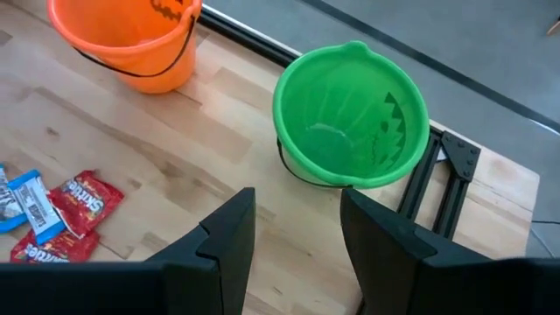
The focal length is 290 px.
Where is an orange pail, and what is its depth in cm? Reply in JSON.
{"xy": [135, 33], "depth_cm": 43.9}
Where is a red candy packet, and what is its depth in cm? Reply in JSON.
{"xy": [86, 199], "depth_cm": 35.5}
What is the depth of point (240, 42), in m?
0.481
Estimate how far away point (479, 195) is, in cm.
42.5
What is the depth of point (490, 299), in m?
0.041
